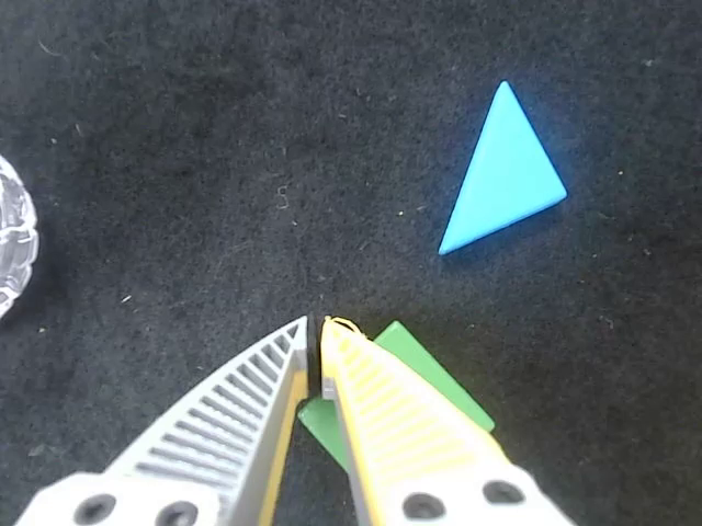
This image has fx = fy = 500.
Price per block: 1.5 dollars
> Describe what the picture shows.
A gripper with one grey and one yellow finger is over a green block on a dark, fuzzy surface, with a blue triangular piece nearby and part of a clear object at the left edge.
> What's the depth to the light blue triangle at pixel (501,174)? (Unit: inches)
4.9
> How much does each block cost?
Each block costs 1.5 dollars.
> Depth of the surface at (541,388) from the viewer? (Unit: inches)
5.0
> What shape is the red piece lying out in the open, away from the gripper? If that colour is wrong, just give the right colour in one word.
Blue
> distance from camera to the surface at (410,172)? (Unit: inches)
5.3
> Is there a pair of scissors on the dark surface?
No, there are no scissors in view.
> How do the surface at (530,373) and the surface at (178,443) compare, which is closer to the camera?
surface at (178,443)
